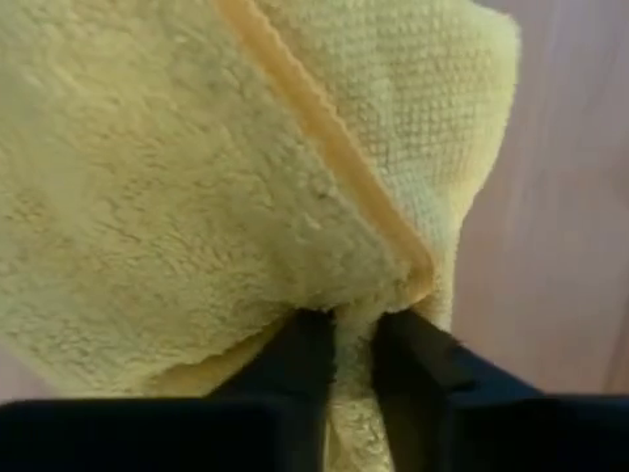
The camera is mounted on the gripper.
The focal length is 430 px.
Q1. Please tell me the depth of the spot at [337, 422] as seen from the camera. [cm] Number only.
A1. 9.6

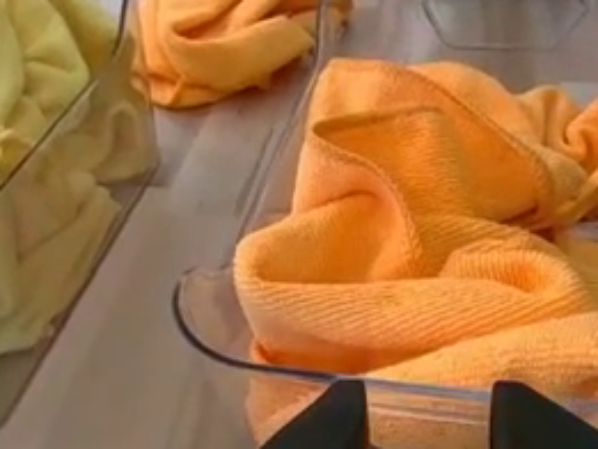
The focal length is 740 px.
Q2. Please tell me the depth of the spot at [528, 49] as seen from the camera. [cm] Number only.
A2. 52.2

